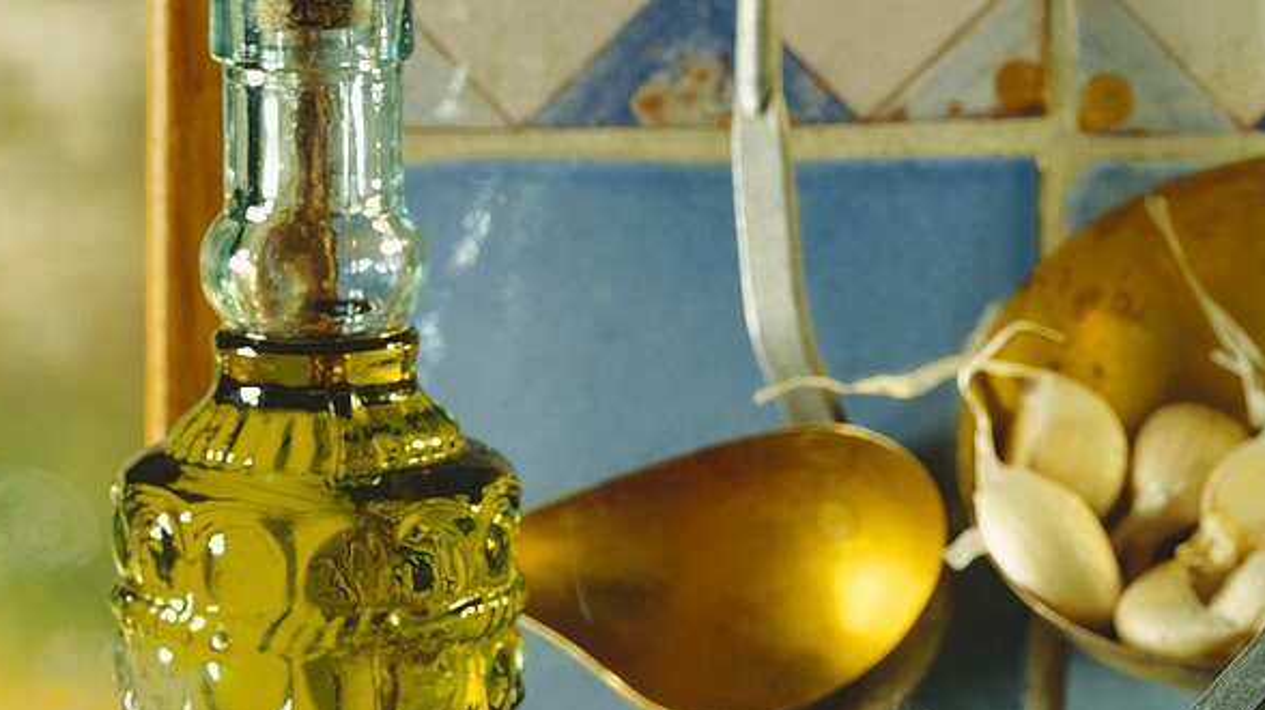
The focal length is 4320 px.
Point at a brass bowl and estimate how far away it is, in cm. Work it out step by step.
Location: (747, 586)
Edges: (530, 594), (936, 577)
Size in the image = √((936 − 530)² + (594 − 577)²) = 406 px
True size ≈ 8.6 cm
Depth = focal length × true size / size in the image = 4320 × 8.6 / 406 = 91.5 cm
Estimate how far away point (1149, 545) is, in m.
0.880
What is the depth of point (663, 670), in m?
0.912
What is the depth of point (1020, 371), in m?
0.888
